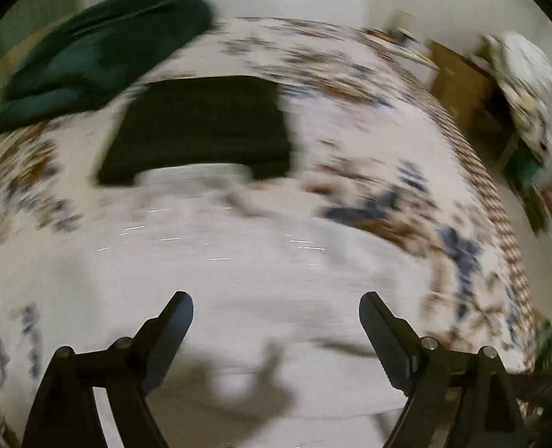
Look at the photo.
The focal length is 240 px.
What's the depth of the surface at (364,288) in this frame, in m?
Approximately 0.241 meters

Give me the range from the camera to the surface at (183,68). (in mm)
Approximately 533 millimeters

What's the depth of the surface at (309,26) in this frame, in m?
Approximately 0.904 meters

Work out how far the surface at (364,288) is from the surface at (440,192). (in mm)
Approximately 261 millimeters

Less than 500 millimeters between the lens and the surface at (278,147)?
Yes

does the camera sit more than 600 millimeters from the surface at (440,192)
No

